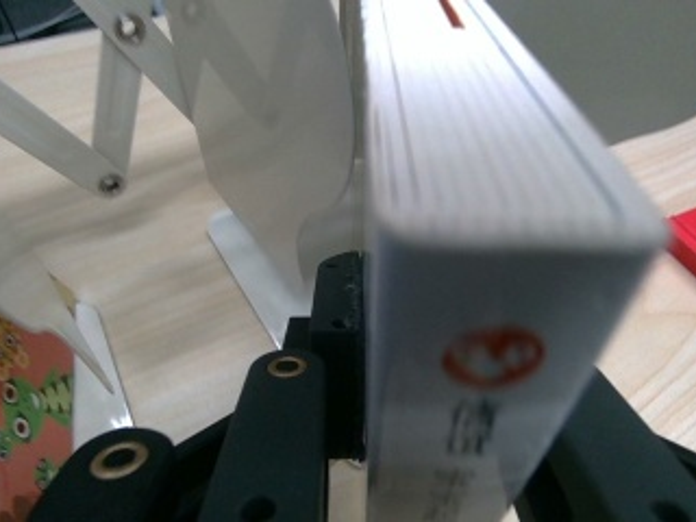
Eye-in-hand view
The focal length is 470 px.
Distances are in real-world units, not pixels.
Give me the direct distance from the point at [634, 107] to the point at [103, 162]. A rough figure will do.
Best guess: 17 cm.
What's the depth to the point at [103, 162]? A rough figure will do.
It's 17 cm away.
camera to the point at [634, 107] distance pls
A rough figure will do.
Estimated at 11 cm.
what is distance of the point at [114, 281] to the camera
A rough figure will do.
The depth is 20 cm.
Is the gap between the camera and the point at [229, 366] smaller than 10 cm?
no
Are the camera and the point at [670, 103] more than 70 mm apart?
yes
